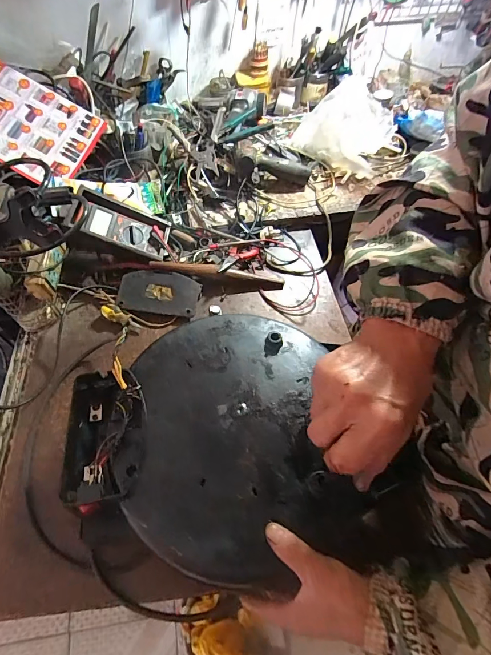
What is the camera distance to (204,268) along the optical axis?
71.1 centimetres

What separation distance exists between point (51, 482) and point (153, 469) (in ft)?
0.702

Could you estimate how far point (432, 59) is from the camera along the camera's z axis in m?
1.066

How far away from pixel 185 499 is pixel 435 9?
1371 mm

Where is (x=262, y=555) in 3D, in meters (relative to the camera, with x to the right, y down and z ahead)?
(0.012, 0.225, 0.394)

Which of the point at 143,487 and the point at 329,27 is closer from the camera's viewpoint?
the point at 143,487

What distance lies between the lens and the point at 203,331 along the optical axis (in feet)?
1.816

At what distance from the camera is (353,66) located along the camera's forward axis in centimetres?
99.2

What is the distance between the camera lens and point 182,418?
18.35 inches

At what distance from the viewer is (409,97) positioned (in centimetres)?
101.2

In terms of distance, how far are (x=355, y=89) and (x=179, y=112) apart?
494 millimetres

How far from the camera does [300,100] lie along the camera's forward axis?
1057mm

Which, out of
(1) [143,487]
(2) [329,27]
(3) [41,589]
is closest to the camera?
(1) [143,487]

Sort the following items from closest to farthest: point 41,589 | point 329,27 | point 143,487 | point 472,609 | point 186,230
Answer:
point 472,609 < point 143,487 < point 41,589 < point 186,230 < point 329,27

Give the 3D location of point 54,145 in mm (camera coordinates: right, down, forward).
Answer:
(-417, -396, 688)

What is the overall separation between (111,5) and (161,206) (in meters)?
0.566

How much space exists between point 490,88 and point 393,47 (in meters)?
1.009

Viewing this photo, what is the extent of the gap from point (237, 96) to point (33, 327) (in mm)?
808

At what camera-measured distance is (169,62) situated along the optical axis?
3.035 feet

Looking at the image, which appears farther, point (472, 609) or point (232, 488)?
point (232, 488)

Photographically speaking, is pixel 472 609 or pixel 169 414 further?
pixel 169 414

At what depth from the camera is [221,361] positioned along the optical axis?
52.3cm

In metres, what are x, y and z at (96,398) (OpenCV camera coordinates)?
(-0.215, 0.096, 0.500)
